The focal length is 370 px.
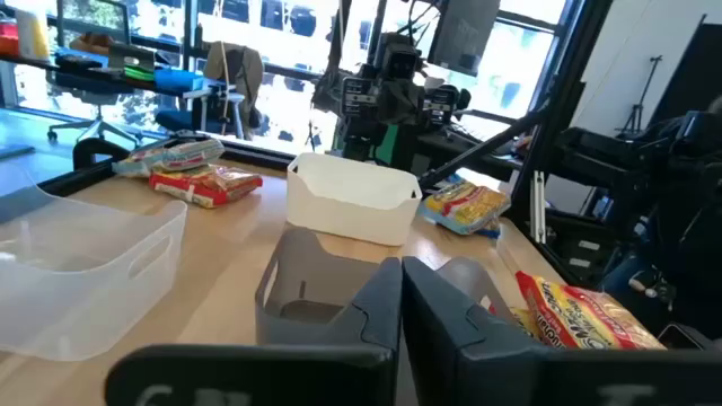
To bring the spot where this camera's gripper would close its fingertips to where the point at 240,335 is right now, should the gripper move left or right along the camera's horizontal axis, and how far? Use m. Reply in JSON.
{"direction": "left", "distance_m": 0.118}

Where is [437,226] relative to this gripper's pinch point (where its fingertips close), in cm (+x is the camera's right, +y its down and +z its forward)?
(12.1, 1.5, 54.6)

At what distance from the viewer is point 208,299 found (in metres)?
0.354

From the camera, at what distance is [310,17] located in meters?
3.148

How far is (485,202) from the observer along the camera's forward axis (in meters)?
0.645

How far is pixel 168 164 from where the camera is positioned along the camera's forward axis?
539 mm

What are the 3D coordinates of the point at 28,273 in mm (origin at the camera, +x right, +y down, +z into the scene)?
(-209, 41, 225)

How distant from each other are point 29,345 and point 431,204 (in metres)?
0.557

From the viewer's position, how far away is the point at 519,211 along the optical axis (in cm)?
76.4

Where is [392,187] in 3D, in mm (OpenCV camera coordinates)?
(47, -32, 620)

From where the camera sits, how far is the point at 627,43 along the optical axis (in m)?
3.141

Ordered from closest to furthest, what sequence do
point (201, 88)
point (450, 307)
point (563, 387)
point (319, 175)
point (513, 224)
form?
point (563, 387) < point (450, 307) < point (319, 175) < point (513, 224) < point (201, 88)

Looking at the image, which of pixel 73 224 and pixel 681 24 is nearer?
pixel 73 224

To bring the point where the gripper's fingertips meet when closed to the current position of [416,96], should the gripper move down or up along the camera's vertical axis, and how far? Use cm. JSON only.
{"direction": "up", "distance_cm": 20.0}

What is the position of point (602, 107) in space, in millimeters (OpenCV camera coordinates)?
(2193, -912, 3323)

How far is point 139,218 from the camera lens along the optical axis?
1.170 feet

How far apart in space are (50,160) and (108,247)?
317.0cm

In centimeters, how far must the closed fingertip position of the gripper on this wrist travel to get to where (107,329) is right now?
27.2

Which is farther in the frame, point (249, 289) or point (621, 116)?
point (621, 116)

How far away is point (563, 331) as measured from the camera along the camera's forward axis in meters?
0.318

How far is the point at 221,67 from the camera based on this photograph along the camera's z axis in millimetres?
2638

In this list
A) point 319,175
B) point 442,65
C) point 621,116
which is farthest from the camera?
point 621,116

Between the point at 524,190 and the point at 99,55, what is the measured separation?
98.28 inches

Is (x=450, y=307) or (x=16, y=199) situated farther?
(x=16, y=199)

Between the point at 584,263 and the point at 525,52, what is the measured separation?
324.5cm

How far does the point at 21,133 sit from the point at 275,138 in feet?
6.879

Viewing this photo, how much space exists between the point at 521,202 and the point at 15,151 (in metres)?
3.565
